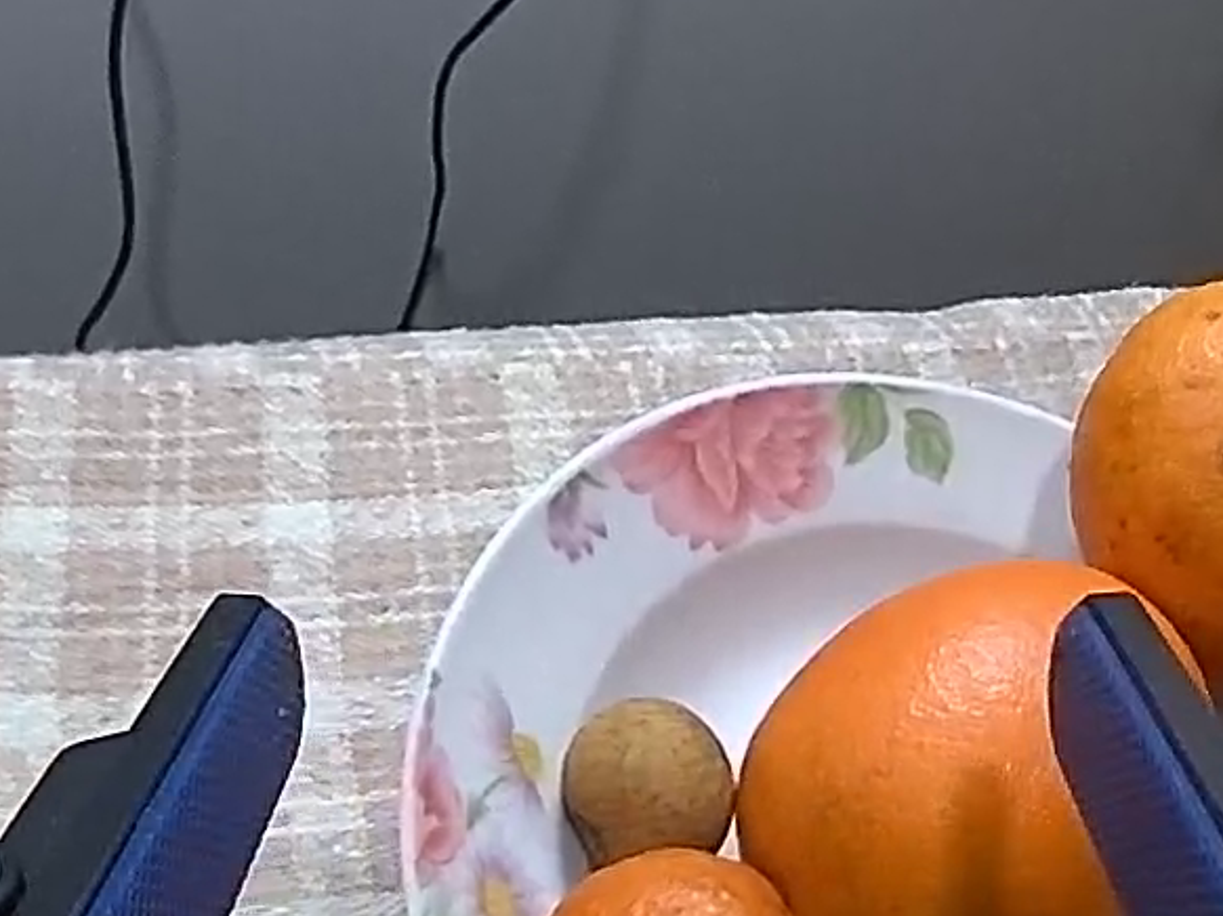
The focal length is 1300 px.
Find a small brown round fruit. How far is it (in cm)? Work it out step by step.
Location: (650, 782)
Edges: (562, 792), (731, 766)
Size in pixels = sqrt((731 - 562)^2 + (792 - 766)^2) = 171 px
Actual size: about 2.4 cm
Distance from the camera = focal length * actual size / size in pixels = 1300 * 2.4 / 171 = 18.2 cm
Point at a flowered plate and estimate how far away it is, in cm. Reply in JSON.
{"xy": [696, 553], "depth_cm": 21.7}
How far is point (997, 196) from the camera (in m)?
0.561
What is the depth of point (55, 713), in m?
0.184
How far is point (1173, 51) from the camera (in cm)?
52.9
